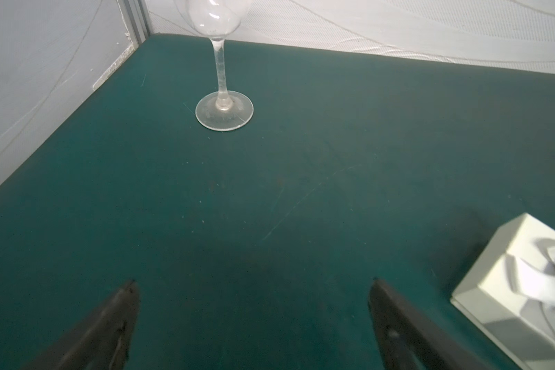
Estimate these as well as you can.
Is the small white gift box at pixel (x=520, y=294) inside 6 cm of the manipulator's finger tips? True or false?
False.

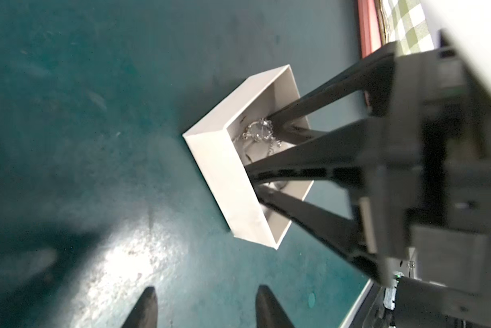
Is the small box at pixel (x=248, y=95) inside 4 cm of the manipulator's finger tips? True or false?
False.

